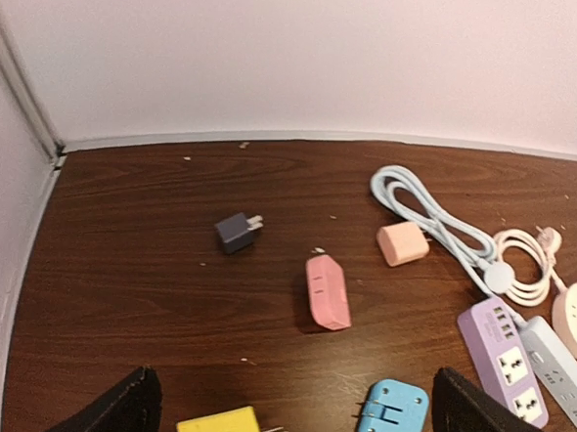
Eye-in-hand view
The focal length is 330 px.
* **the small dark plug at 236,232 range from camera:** 13.2 in.
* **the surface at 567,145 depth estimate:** 20.1 in.
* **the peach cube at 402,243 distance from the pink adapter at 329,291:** 4.4 in.
